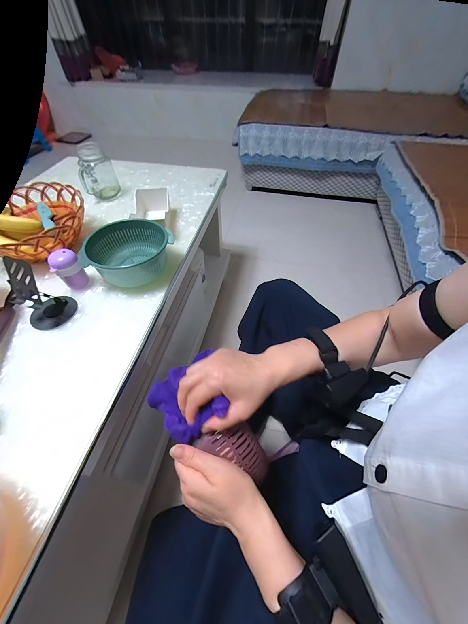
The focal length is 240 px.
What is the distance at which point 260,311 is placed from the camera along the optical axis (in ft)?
1.951

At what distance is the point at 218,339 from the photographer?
114.8 cm

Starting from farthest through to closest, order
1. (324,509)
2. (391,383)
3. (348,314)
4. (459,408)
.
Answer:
1. (348,314)
2. (391,383)
3. (324,509)
4. (459,408)

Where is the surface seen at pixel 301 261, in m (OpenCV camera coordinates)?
(0.447, -0.334, 1.580)

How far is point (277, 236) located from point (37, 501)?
160.2 cm

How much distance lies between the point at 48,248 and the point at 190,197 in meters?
0.413

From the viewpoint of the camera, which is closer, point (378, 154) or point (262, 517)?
point (262, 517)

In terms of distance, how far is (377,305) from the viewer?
117.5 cm

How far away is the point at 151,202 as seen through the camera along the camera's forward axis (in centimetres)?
66.8

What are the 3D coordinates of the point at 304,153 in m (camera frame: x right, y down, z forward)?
(0.395, -0.889, 1.334)

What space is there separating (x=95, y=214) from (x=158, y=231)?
27.2 cm

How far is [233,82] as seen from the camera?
184.4 centimetres

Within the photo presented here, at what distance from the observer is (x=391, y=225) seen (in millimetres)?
1154

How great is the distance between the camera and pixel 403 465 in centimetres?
20.2

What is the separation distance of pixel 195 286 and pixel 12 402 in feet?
1.733

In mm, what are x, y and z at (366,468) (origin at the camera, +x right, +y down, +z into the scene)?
(136, 160, 244)

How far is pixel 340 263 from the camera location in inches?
53.13

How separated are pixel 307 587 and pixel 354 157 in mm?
1641

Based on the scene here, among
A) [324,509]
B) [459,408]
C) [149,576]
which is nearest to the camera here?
[459,408]

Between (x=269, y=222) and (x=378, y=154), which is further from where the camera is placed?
(x=269, y=222)

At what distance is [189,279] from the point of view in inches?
30.10

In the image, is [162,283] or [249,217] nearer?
[162,283]

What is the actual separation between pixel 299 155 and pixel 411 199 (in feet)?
2.440
